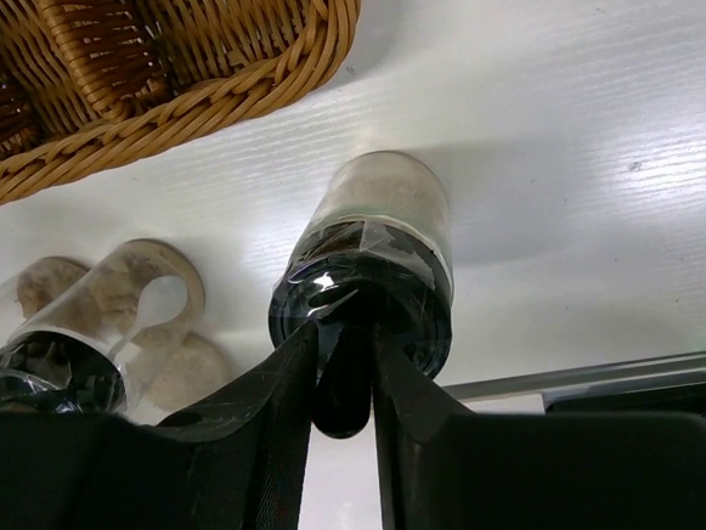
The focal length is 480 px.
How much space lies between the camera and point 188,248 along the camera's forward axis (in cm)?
28.0

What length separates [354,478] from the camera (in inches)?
13.72

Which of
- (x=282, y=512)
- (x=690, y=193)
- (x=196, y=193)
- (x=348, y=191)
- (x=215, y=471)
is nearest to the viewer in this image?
(x=215, y=471)

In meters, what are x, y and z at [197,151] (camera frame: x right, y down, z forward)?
(-0.081, -0.059, 0.250)

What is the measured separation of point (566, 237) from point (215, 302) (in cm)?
20.5

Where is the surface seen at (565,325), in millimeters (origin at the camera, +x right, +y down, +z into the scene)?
(121, 34, 267)

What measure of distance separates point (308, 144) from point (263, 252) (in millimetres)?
69

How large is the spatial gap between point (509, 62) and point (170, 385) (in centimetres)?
26.1

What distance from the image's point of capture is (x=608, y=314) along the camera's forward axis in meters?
0.26

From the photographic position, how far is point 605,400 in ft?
0.94

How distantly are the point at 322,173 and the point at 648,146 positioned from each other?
155 millimetres

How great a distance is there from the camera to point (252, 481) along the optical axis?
0.08 metres

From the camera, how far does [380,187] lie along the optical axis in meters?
0.19

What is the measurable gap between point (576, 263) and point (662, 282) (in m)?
0.05

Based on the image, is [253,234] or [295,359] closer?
[295,359]

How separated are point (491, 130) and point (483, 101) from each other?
1.4cm

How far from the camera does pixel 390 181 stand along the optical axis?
0.20m

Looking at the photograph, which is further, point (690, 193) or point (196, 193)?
point (196, 193)

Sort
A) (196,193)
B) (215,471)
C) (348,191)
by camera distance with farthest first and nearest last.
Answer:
(196,193), (348,191), (215,471)

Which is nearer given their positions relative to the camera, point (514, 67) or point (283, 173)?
point (514, 67)

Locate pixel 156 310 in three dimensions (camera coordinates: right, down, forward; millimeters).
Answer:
(-105, 24, 255)

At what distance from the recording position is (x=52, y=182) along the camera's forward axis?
0.20 m

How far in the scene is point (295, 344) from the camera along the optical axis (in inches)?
4.94
